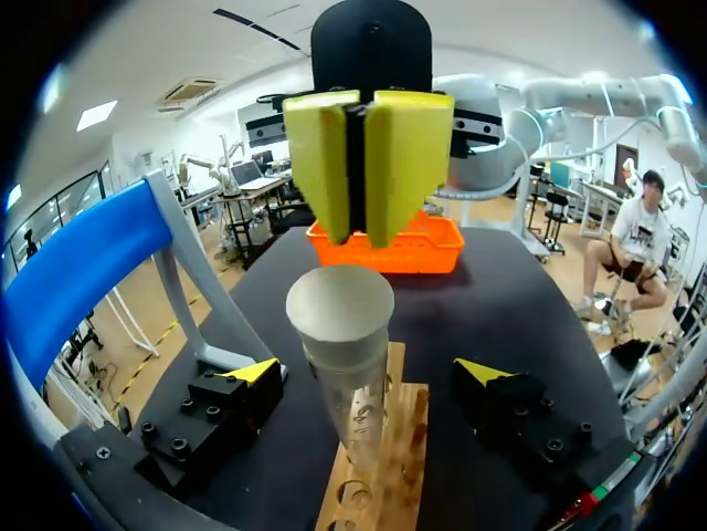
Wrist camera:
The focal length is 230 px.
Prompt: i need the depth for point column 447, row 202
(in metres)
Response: 2.68 m

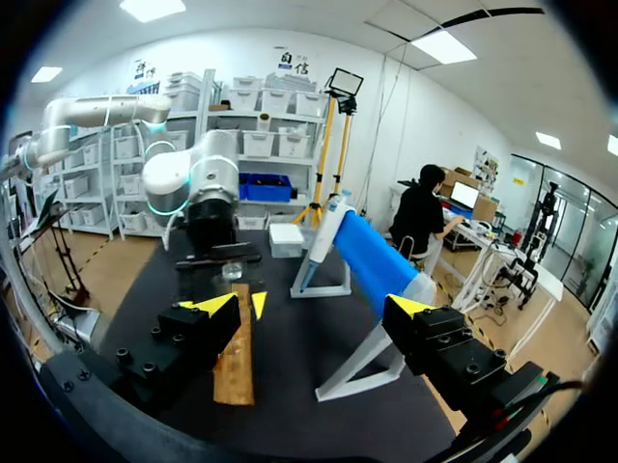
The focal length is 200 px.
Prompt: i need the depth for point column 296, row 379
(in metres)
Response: 0.29 m

